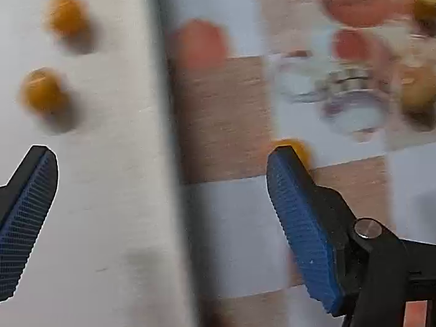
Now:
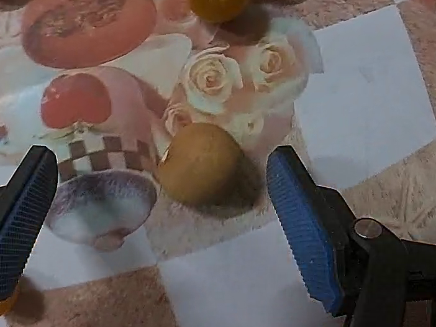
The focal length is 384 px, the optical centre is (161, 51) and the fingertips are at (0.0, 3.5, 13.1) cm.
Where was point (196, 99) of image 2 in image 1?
[410, 60]
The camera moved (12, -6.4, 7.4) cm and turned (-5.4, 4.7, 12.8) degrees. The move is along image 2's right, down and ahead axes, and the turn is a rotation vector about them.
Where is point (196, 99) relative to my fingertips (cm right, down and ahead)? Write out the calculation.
Match in image 1: (410, 60)
Lens distortion: too large to triangulate
Depth ≈ 13.9 cm
Right of the camera = (x − centre x) × depth / focal length = (196 − 161) × 13.9 / 384 = 1.3 cm
Down from the camera = (y − centre y) × depth / focal length = (99 − 51) × 13.9 / 384 = 1.7 cm
From the fingertips = (right, down, depth) − fingertips = (1.3, 1.7, 13.9) − (0.0, 3.5, 13.1) = (1.3, -1.8, 0.8) cm
If I closed now, would that point be between the fingertips? maybe
